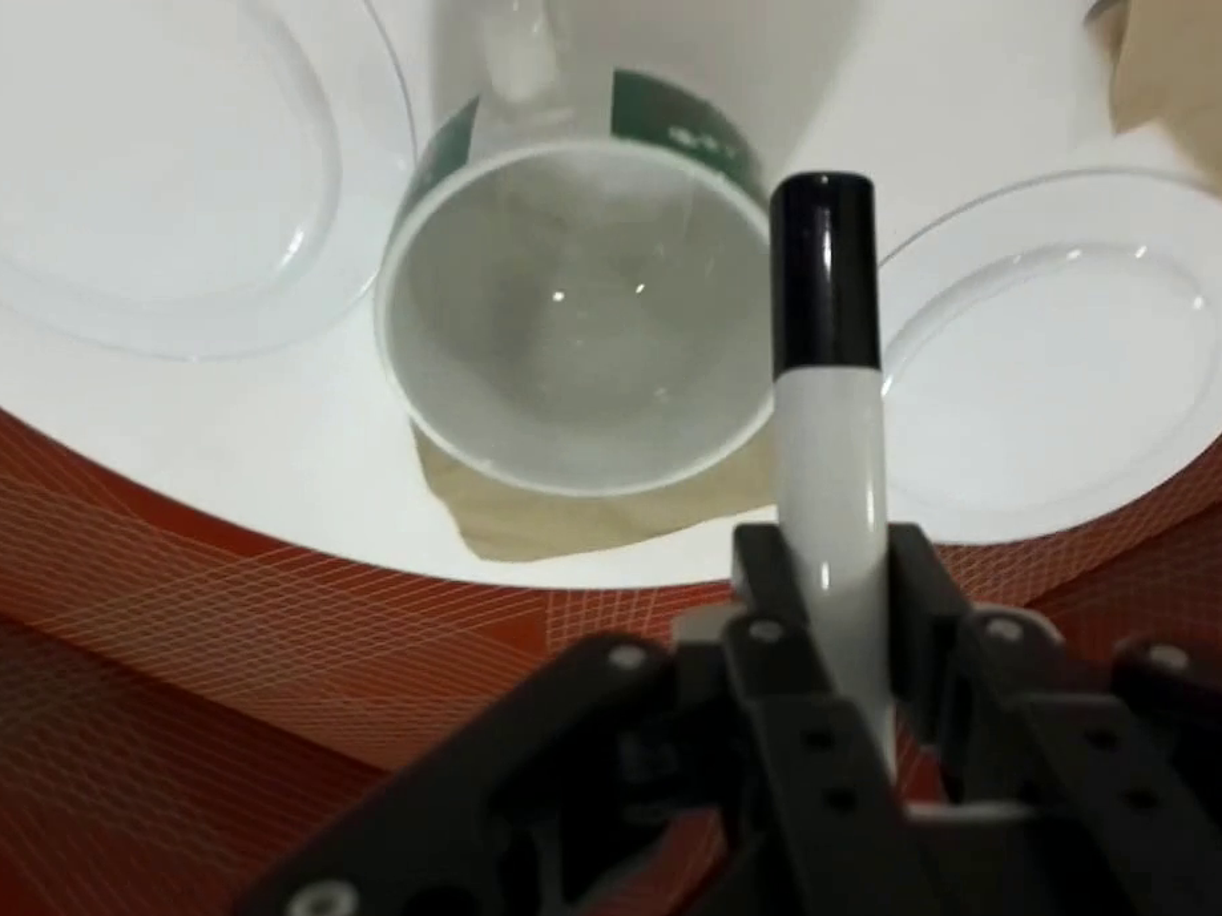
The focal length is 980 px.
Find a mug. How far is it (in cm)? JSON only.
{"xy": [572, 287], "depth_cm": 33.6}
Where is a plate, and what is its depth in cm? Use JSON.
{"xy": [1081, 310], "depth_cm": 37.8}
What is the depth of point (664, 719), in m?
0.118
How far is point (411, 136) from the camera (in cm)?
31.3
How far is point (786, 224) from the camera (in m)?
0.168
